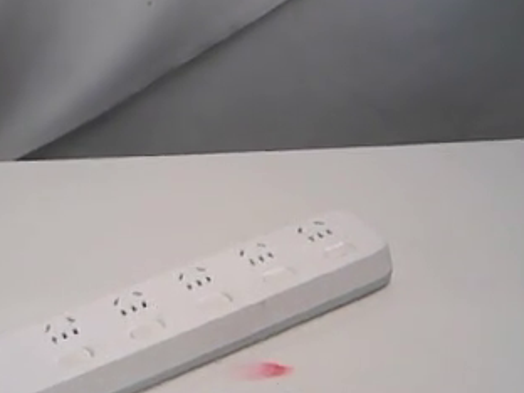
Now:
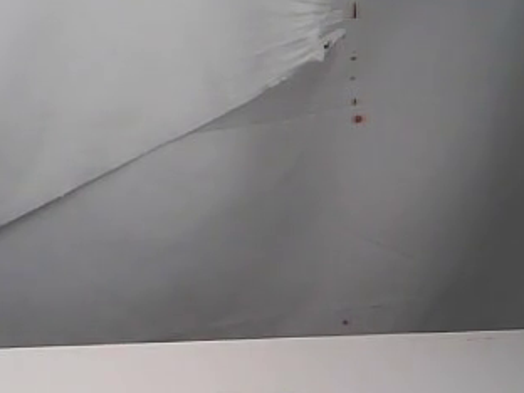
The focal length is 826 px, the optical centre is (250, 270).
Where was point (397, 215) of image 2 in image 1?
out of view
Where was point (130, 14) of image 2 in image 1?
out of view
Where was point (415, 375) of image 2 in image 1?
out of view
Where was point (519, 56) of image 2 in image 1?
out of view
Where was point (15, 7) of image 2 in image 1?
out of view
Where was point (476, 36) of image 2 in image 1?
out of view
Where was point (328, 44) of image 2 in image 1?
out of view
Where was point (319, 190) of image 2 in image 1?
out of view
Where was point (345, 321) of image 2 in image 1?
out of view
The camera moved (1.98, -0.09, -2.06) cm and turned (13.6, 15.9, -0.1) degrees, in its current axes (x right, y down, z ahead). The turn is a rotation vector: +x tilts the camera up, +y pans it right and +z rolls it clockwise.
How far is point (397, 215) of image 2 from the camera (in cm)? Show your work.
In image 1: out of view, so can't triangulate
Depth by eye ~ 95.9 cm
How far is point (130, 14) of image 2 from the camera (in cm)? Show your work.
In image 1: out of view, so can't triangulate
Depth by eye ~ 87.5 cm
